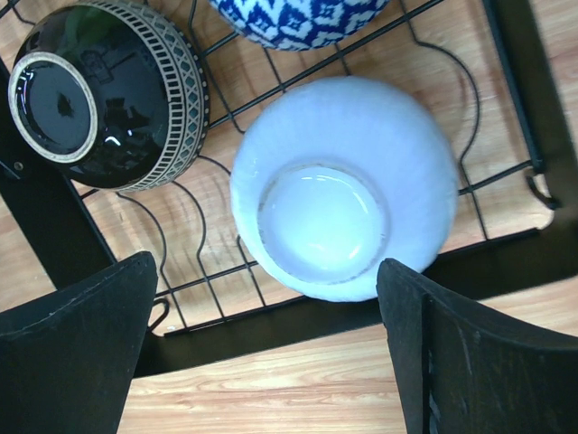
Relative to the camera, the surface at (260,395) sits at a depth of 13 inches.
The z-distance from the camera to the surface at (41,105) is 7 inches.
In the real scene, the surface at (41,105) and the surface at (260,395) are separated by 11 inches, point to point.
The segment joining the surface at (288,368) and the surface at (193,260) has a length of 4 inches.
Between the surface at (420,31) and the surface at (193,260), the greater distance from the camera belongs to the surface at (193,260).
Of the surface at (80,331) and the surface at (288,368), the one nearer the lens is the surface at (80,331).
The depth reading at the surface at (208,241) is 11 inches.
